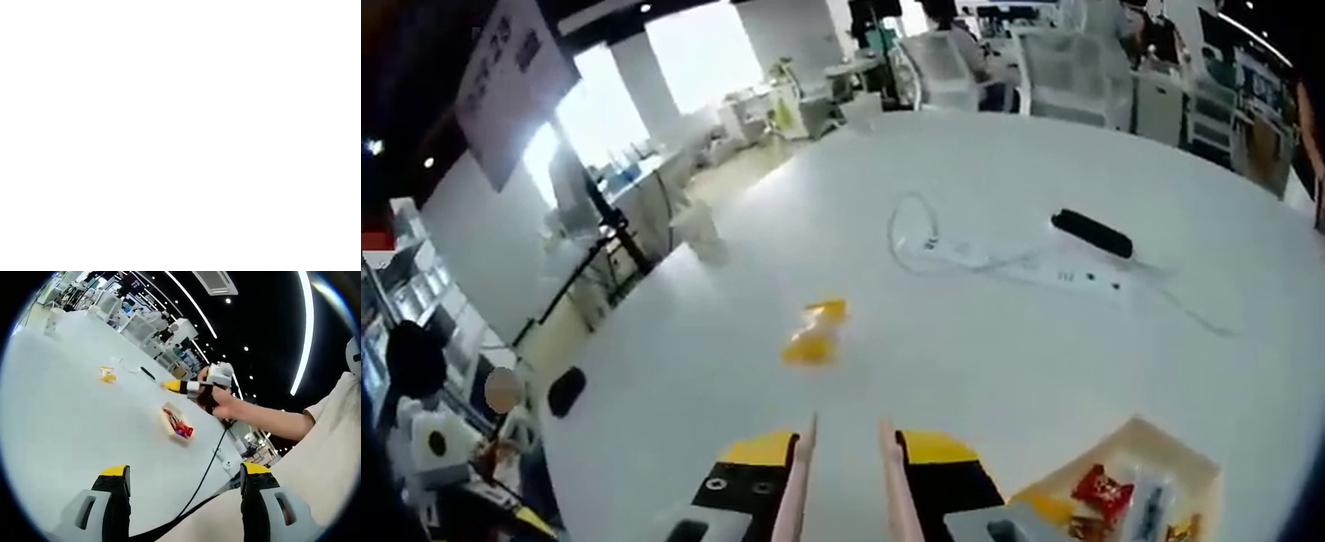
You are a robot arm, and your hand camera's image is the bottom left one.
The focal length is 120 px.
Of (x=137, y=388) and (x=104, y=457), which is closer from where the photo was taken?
(x=104, y=457)

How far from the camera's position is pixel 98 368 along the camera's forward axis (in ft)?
1.024

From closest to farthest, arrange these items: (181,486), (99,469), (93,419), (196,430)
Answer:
(99,469)
(93,419)
(181,486)
(196,430)

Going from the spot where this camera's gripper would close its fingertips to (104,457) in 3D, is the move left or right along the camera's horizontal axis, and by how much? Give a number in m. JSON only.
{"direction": "left", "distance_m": 0.147}

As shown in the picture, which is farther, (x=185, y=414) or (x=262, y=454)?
(x=262, y=454)

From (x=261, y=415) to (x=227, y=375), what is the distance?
0.154 m

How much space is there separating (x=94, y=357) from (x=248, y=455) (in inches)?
233.59

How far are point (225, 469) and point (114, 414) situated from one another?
709mm

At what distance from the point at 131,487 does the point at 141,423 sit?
20.1 cm

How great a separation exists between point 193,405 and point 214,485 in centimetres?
79.7

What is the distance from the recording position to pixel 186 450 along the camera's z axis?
46.4cm

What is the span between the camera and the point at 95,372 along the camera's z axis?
288 millimetres

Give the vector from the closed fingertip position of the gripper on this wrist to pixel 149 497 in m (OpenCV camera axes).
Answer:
(-0.068, 0.131, 0.070)

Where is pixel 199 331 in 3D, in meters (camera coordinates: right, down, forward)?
(0.805, -3.790, 4.905)

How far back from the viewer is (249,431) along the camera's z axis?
4.960 metres

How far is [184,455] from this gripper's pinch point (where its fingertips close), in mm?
322

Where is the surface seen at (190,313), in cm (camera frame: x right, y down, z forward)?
(31.1, -427.1, 407.0)

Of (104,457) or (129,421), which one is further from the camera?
(129,421)

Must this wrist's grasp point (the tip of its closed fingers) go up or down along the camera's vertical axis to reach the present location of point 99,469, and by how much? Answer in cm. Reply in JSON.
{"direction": "down", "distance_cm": 5.3}

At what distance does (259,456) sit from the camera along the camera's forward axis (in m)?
4.580

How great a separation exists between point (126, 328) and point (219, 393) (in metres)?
1.726

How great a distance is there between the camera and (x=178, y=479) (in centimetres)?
30.7

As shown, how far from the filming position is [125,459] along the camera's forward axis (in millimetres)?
219

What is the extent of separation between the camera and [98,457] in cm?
16.6

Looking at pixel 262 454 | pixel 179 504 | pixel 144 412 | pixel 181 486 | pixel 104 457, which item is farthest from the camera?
pixel 262 454

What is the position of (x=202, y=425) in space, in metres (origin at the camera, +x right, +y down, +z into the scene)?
(0.149, 0.123, 0.935)

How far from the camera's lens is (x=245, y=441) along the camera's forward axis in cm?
491.5
